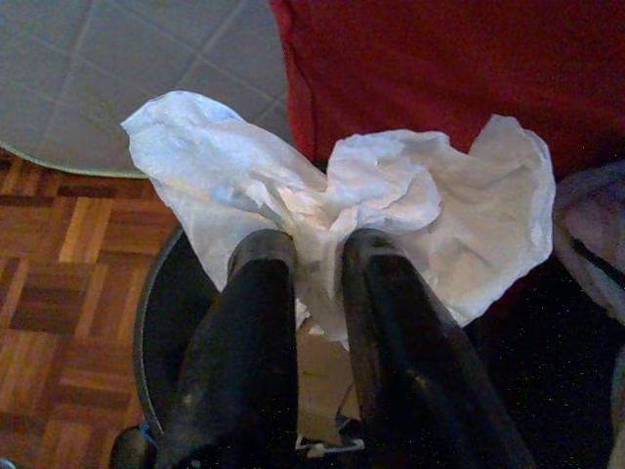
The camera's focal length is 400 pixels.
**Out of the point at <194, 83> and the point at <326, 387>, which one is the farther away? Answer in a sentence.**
For the point at <194, 83> versus the point at <326, 387>, the deeper object is the point at <194, 83>.

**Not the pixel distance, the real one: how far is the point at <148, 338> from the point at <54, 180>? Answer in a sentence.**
A string stretched from the point at <148, 338> to the point at <54, 180> would measure 56.5 cm.

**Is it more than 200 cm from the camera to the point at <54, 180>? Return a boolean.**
False

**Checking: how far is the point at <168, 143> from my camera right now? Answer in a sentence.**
The distance from the camera to the point at <168, 143> is 11.1 cm.

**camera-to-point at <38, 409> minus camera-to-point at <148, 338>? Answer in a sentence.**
The point at <38, 409> is farther from the camera than the point at <148, 338> by 27.1 cm.

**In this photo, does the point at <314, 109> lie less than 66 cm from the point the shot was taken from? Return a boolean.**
True

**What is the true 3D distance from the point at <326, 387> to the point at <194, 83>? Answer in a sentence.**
The straight-line distance between the point at <326, 387> and the point at <194, 83> is 36.8 cm.

